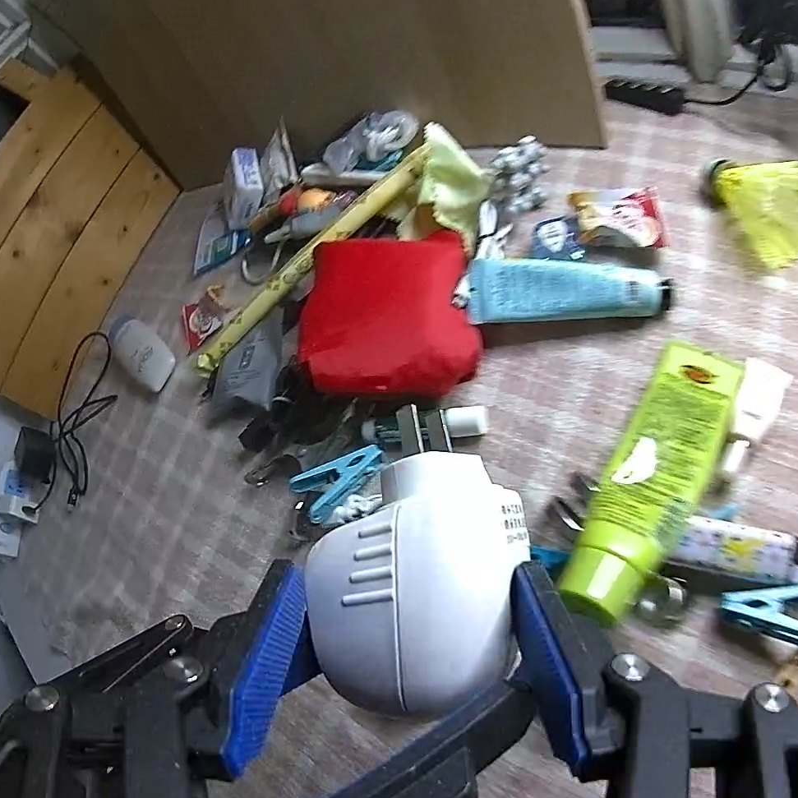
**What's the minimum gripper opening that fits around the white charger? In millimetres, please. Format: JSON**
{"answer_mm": 49}

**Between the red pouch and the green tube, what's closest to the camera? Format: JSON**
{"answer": "green tube"}

